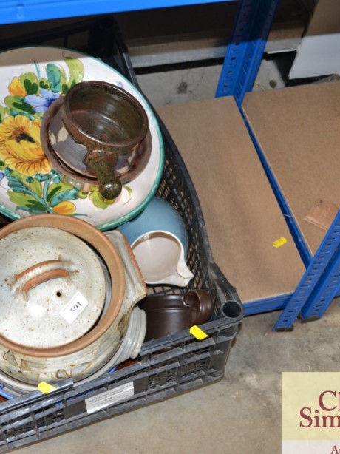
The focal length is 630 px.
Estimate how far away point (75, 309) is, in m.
0.900
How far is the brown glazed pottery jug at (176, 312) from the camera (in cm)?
110.1
